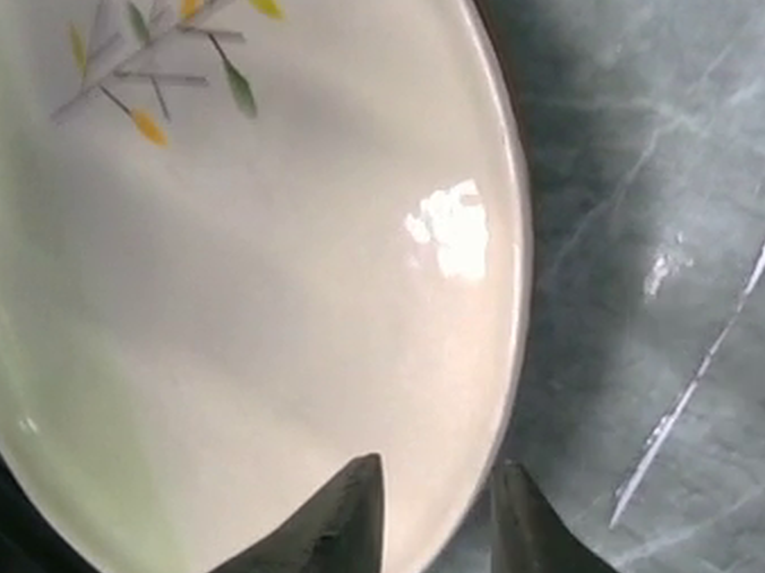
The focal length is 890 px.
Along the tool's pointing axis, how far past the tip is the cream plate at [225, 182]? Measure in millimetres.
92
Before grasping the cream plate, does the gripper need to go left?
Yes
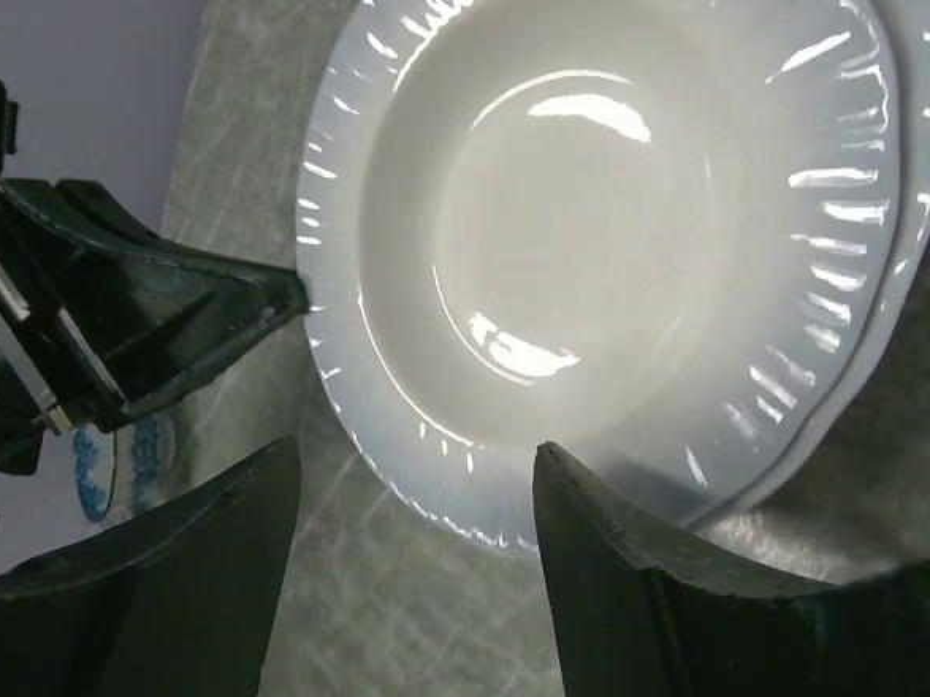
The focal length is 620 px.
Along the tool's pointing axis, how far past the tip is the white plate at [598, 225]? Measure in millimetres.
72
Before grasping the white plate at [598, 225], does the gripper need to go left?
No
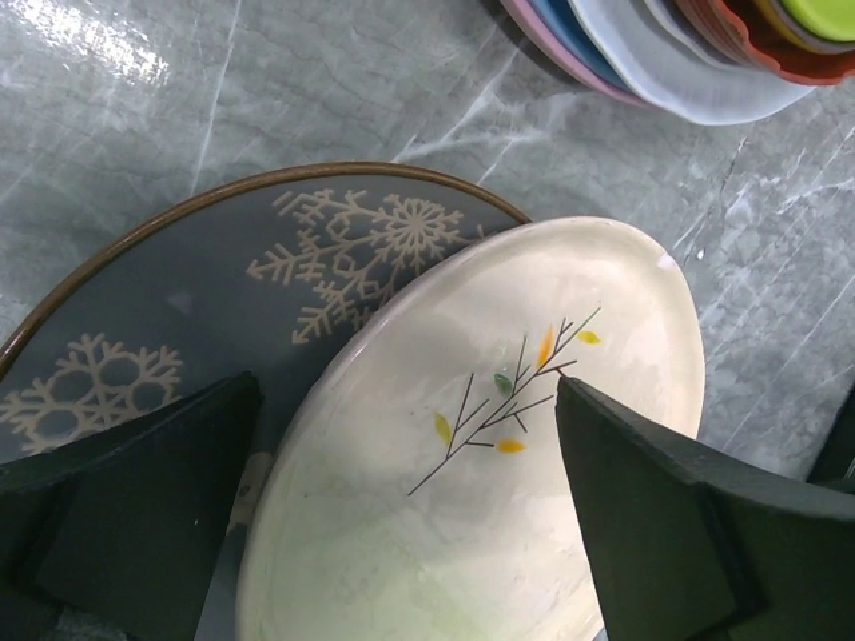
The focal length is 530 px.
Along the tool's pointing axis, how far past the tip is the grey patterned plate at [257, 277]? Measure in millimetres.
18
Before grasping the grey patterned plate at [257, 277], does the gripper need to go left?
Yes
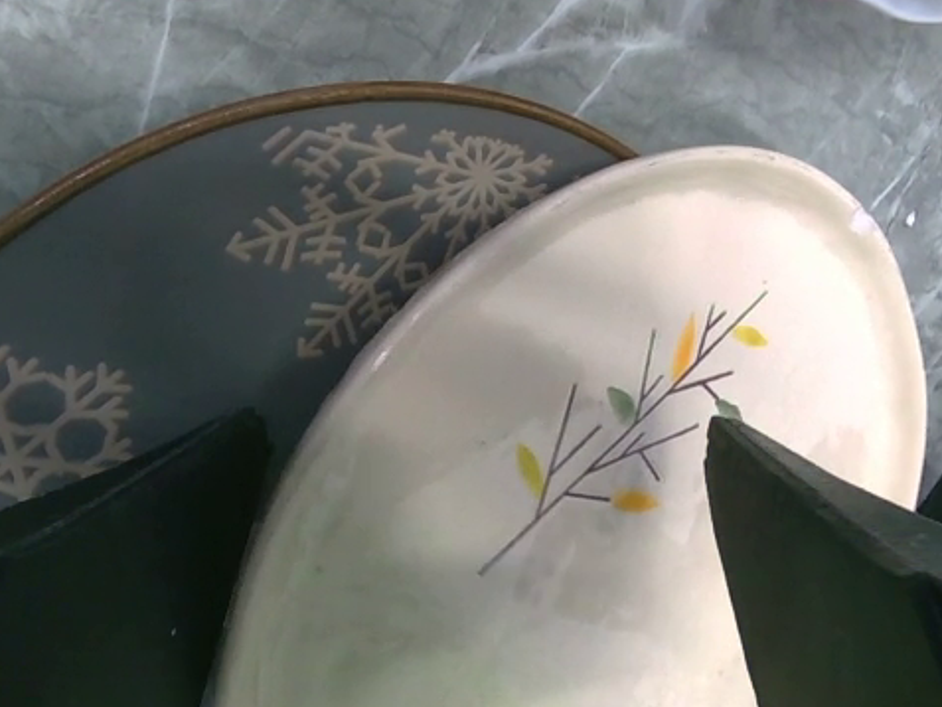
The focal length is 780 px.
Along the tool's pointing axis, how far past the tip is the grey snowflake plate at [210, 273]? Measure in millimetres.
14
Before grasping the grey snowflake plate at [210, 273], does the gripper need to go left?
Yes
